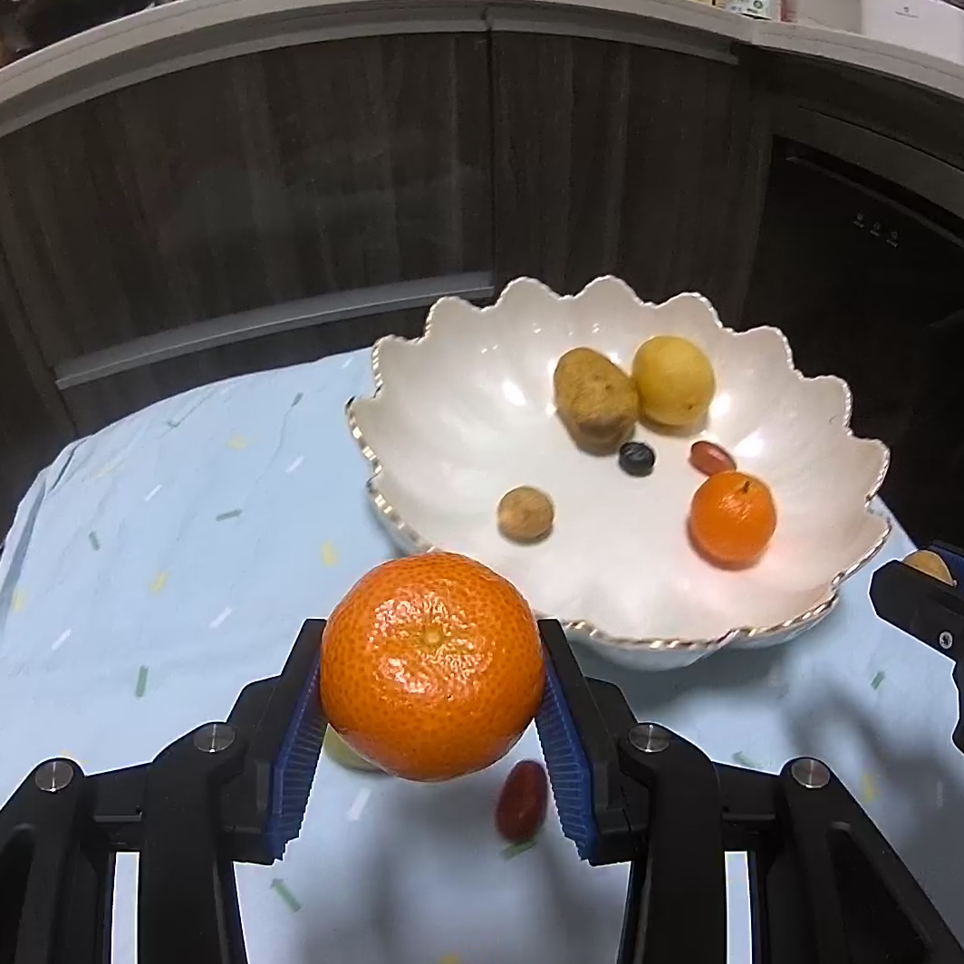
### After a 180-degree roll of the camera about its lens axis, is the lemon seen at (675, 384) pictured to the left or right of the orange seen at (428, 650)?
left

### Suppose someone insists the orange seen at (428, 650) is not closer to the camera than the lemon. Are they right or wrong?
wrong

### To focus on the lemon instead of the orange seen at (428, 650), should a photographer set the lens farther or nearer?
farther

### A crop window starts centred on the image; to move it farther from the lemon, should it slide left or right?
left

